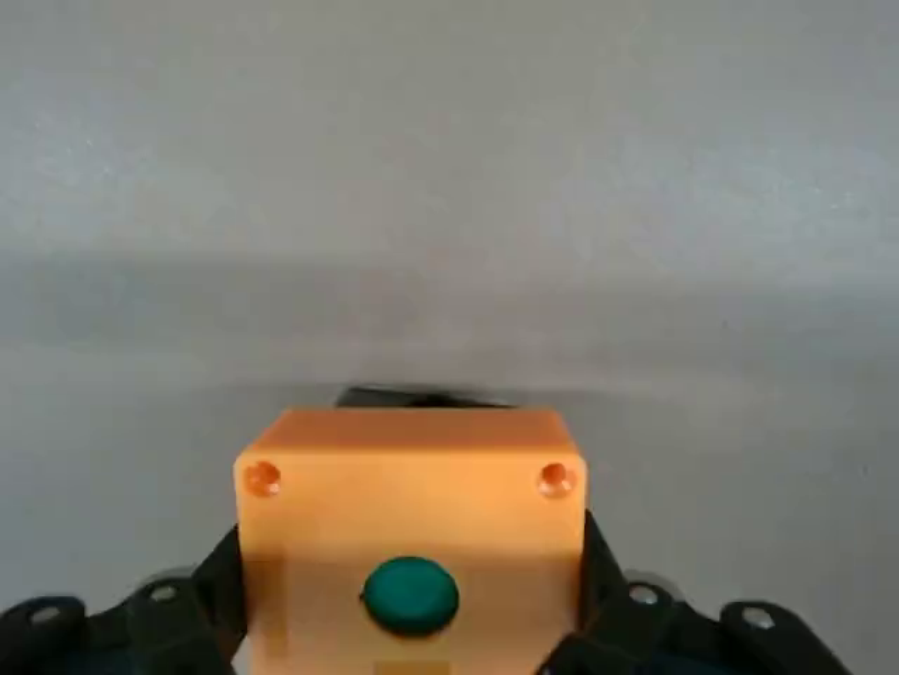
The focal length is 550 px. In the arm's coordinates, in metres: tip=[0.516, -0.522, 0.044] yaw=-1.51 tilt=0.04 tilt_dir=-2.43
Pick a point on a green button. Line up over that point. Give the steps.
Green button: at (408, 594)
Spot straight below the gripper: (423, 522)
Gap right in the picture ≈ -0.002 m
Gap up in the picture ≈ 0.001 m
Picture right, in the arm's axes = (cos(yaw), sin(yaw)) = (cos(-1.51), sin(-1.51)) = (0.061, -0.998)
Picture up, in the arm's axes = (-sin(yaw), cos(yaw)) = (0.998, 0.061)
Move = gap right * picture right + gap up * picture up = -0.002 * (0.061, -0.998) + 0.001 * (0.998, 0.061) = (0.001, 0.002) m
Goal = tip + move = (0.516, -0.522) + (0.001, 0.002) = (0.517, -0.520) m
Distance to move = sqrt(0.001^2 + 0.002^2) = 0.002 m
Lined up already (within 0.02 m)? 0.002 < 0.02, so yes
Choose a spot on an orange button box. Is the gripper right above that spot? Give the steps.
Orange button box: at (410, 494)
Spot straight below the gripper: (423, 522)
Gap right in the picture ≈ -0.001 m
Gap up in the picture ≈ 0.025 m
Picture right, in the arm's axes = (cos(yaw), sin(yaw)) = (cos(-1.51), sin(-1.51)) = (0.061, -0.998)
Picture up, in the arm's axes = (-sin(yaw), cos(yaw)) = (0.998, 0.061)
Move = gap right * picture right + gap up * picture up = -0.001 * (0.061, -0.998) + 0.025 * (0.998, 0.061) = (0.025, 0.003) m
Goal = tip + move = (0.516, -0.522) + (0.025, 0.003) = (0.541, -0.519) m
Distance to move = sqrt(0.025^2 + 0.003^2) = 0.025 m
Lined up (within 0.02 m)? 0.025 >= 0.02, so no
